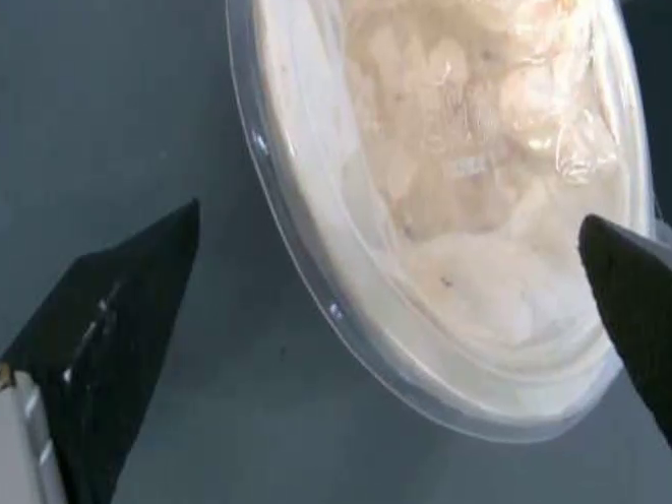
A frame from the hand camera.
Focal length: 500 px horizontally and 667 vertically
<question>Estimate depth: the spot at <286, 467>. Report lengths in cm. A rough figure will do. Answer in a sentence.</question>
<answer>In camera coordinates, the spot at <286, 467> has a depth of 16 centimetres.</answer>
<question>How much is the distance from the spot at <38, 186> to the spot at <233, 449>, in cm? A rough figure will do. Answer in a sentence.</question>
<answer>Between the spot at <38, 186> and the spot at <233, 449>, the distance is 7 centimetres.</answer>
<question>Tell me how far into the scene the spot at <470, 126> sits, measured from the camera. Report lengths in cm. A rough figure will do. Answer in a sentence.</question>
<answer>From where the picture was taken, the spot at <470, 126> is about 20 centimetres away.</answer>
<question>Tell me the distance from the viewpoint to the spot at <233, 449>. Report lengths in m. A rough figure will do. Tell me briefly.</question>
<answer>The depth of the spot at <233, 449> is 0.14 metres.</answer>
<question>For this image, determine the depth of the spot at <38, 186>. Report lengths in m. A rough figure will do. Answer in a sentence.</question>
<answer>The spot at <38, 186> lies at roughly 0.12 metres from the camera.</answer>
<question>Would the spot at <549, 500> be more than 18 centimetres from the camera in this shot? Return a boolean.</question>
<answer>true</answer>
